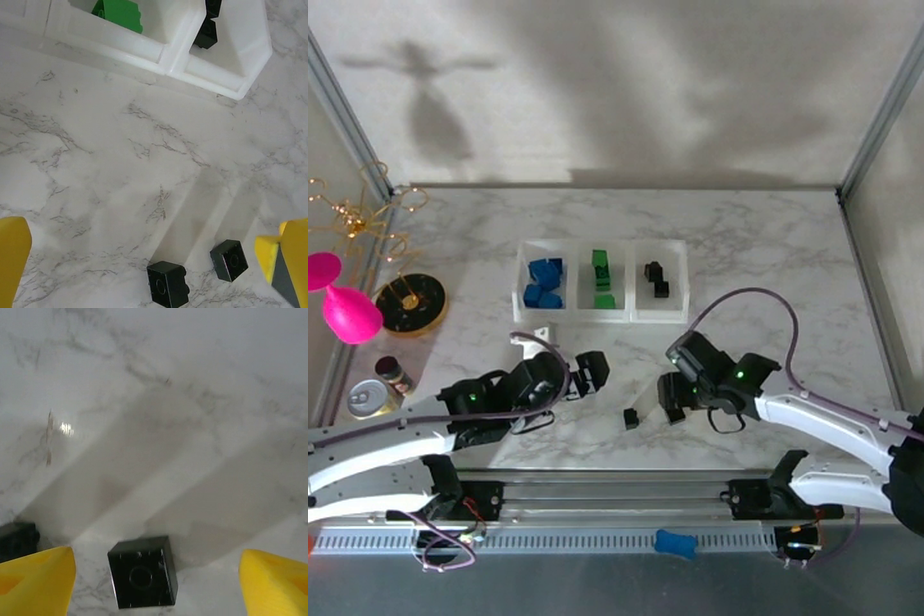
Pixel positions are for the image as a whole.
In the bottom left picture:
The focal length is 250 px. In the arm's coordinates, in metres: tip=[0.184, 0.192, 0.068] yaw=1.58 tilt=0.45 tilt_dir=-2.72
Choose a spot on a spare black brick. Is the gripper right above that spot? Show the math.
Spare black brick: pixel (3, 543)
Spot straight below the gripper: (176, 522)
Error right in the image ~ -0.093 m
Error up in the image ~ -0.009 m
Image right, in the arm's axes = (cos(yaw), sin(yaw)) = (cos(1.58), sin(1.58)) = (-0.009, 1.000)
Image up, in the arm's axes = (-sin(yaw), cos(yaw)) = (-1.000, -0.009)
Move = error right * image right + error up * image up = -0.093 * (-0.009, 1.000) + (-0.009) * (-1.000, -0.009) = (0.010, -0.093) m
Target = tip + move = (0.184, 0.192) + (0.010, -0.093) = (0.194, 0.099) m
Distance to move = sqrt(0.010**2 + (-0.093)**2) = 0.094 m
Lined up (within 0.02 m)? 0.094 >= 0.02, so no
